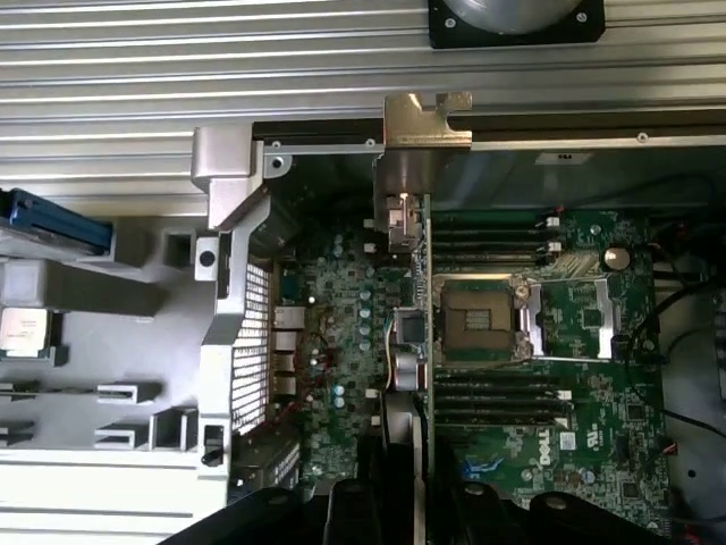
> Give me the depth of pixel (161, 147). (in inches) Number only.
16.8
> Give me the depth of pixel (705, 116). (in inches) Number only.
8.8
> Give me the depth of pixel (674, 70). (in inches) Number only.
15.7
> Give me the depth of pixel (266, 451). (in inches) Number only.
11.3
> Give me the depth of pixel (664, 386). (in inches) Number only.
14.1
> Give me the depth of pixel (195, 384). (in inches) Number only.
15.3
